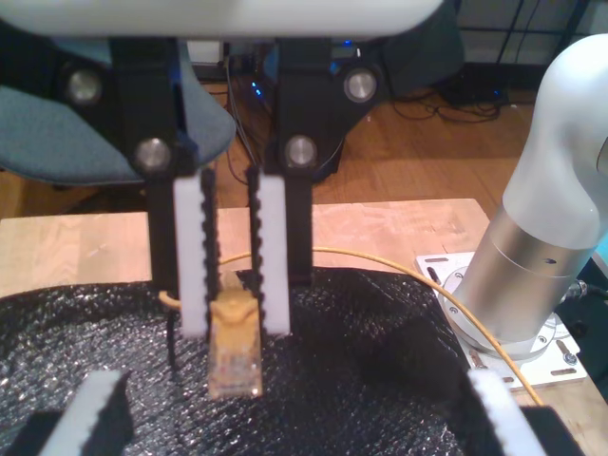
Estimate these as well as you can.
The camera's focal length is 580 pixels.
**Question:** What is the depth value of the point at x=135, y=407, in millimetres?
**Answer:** about 440 mm

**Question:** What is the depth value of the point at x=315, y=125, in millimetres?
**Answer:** about 137 mm

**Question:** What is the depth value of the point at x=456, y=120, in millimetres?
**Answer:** about 2459 mm

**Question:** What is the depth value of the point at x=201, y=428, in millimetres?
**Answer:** about 434 mm

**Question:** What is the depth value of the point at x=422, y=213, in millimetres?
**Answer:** about 783 mm

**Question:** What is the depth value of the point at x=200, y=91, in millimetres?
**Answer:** about 1395 mm

